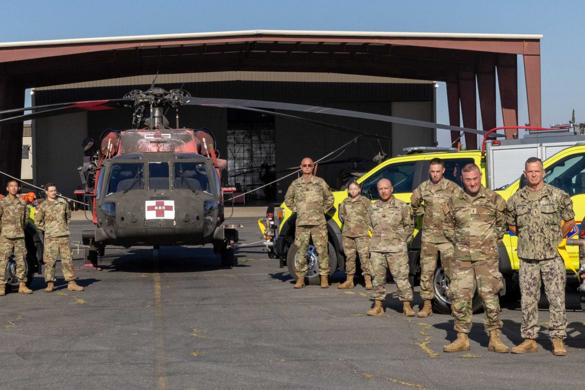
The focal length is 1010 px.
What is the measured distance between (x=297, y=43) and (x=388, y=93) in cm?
1394

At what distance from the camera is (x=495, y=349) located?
30.2 feet

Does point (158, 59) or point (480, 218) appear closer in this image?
point (480, 218)

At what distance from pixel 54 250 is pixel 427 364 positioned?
7.18 metres

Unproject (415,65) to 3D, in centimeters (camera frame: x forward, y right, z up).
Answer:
(3981, 471, 502)

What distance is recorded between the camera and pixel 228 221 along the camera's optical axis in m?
34.2

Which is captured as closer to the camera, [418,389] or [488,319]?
[418,389]

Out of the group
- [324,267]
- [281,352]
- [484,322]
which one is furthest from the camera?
[324,267]

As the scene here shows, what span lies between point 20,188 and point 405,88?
19139 millimetres

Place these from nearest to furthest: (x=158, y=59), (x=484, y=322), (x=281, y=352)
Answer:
(x=281, y=352) → (x=484, y=322) → (x=158, y=59)

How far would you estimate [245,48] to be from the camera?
36788 millimetres

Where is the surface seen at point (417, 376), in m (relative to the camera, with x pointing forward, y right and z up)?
(8.07, 0.98, -1.43)

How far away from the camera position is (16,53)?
34.6 metres

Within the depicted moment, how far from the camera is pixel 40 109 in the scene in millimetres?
16162

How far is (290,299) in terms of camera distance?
42.6 ft

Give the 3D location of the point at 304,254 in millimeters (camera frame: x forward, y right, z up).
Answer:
(14229, 165, -840)

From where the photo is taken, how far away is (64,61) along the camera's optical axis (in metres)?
36.5

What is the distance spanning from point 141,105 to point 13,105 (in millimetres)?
20523

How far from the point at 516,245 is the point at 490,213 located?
3.69ft

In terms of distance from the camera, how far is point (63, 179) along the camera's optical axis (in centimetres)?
4786

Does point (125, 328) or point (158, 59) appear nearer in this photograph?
point (125, 328)

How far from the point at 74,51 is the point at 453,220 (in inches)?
1078

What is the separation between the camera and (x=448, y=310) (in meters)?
11.9
